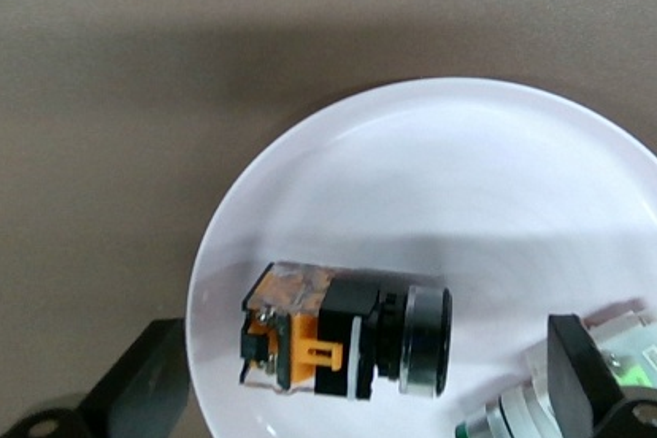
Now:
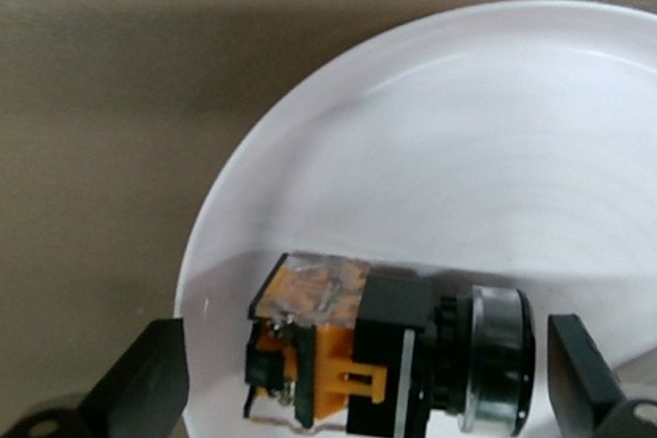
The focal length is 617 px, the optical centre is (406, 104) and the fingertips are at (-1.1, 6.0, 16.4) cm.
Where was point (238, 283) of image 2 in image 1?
[235, 283]
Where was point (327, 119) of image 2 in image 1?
[304, 160]
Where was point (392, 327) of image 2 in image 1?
[345, 315]
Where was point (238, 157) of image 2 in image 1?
[236, 189]
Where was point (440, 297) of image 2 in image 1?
[384, 293]
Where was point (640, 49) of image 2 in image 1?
[540, 113]
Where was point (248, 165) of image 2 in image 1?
[243, 195]
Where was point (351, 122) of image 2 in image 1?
[323, 161]
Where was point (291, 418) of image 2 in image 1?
[274, 382]
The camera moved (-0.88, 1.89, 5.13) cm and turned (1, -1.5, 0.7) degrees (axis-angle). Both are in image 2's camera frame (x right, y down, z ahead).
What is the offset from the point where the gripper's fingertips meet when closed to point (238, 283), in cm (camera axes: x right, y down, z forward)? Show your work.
Match in image 1: (235, 283)
Lens distortion: small, but the point shifts too little to triangulate reliably
Depth by eye ≈ 16.3 cm
Right of the camera = (x − centre x) × depth ÷ focal length = (238 − 406) × 16.3 ÷ 617 = -4.4 cm
Down from the camera = (y − centre y) × depth ÷ focal length = (283 − 104) × 16.3 ÷ 617 = 4.7 cm
From the fingertips = (right, down, depth) − fingertips = (-4.4, 4.7, 16.3) − (-1.1, 6.0, 16.4) = (-3.3, -1.3, -0.1) cm
Would closing now pinch that exact spot? maybe
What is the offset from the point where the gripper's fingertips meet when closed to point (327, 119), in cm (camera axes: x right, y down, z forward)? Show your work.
Match in image 1: (304, 160)
Lens distortion: small
Corrected for the turn = (304, 160) rotated by (-1, 1.5, -0.7) degrees = (321, 172)
Parallax in y = 172 − 119 = 53 px
Pixels from centre = 172 − 104 = 68 px
Depth = (focal length × move down − pixels from centre × move ahead) ÷ parallax = (617 × 1.89 − 68 × 5.13) ÷ 53 = (1166.13 − 348.84) ÷ 53 = 817.29 ÷ 53 = 15.4 cm
Right of the camera = (x − centre x) × depth ÷ focal length = (327 − 406) × 15.4 ÷ 617 = -2.0 cm
Down from the camera = (y − centre y) × depth ÷ focal length = (119 − 104) × 15.4 ÷ 617 = 0.4 cm
From the fingertips = (right, down, depth) − fingertips = (-2.0, 0.4, 15.4) − (-1.1, 6.0, 16.4) = (-0.9, -5.6, -1.0) cm
Would closing now pinch that exact spot? no
